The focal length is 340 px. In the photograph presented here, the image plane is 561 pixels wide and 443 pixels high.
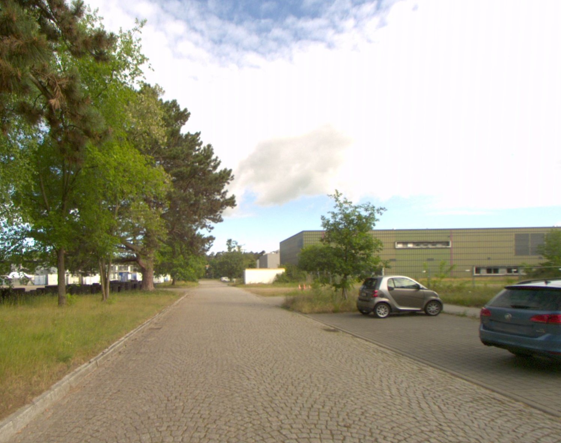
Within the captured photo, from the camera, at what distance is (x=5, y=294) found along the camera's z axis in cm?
1410

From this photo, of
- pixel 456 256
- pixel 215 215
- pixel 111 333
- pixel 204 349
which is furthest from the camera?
pixel 456 256

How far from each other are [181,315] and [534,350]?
11997 mm

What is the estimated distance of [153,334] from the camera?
9535 mm

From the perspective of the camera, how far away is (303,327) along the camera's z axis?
11631 mm

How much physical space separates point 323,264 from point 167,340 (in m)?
9.53

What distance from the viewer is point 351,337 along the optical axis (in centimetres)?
995

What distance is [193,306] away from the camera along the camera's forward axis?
59.7 feet

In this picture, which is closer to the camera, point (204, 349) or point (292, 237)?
point (204, 349)

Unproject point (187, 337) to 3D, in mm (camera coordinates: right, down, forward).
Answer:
(-2567, 3197, 8830)

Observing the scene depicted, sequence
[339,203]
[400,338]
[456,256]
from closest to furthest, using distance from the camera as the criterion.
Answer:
[400,338]
[339,203]
[456,256]

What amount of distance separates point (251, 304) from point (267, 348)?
12.6 meters

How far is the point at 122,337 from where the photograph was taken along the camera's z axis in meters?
7.94

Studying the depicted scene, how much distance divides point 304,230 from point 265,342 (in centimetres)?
6224

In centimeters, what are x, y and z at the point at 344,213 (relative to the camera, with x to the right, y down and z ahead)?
(290, -29, 1804)

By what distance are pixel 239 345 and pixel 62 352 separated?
13.4ft

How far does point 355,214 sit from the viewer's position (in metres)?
17.2

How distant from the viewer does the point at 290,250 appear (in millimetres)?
81682

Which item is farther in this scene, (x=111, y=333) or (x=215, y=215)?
(x=215, y=215)

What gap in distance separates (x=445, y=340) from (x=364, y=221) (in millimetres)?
8438

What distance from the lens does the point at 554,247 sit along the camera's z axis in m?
60.5

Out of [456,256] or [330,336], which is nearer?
[330,336]

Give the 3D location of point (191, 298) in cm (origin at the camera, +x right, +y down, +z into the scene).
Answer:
(-711, 599, 2578)
